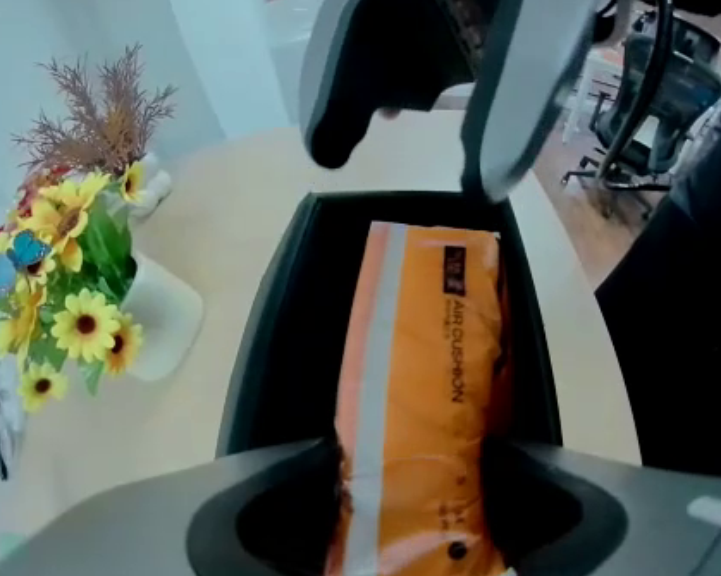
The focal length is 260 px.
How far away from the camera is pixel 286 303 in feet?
0.42

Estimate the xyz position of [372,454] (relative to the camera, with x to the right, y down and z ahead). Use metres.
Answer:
(0.002, 0.060, 0.082)

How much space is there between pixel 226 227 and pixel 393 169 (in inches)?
8.63

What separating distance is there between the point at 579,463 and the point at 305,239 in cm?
15.5

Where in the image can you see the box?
[303, 318]

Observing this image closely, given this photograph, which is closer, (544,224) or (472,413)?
(472,413)

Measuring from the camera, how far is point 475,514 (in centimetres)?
7.2

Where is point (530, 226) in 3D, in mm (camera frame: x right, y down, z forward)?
(173, -69, 231)

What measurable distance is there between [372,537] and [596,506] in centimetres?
7.1

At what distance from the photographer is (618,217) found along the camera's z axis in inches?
41.58

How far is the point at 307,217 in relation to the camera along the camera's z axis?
0.16 meters

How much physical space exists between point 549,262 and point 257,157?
0.45 metres

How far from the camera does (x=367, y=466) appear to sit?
0.08 m

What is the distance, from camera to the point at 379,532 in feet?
0.22

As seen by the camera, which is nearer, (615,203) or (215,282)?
(215,282)

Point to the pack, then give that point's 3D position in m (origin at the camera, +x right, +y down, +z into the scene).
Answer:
[420,379], at (0.023, 0.036, 0.095)

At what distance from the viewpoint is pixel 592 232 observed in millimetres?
1035

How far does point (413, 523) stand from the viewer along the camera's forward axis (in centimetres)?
6.1

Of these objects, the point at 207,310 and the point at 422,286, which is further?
the point at 207,310
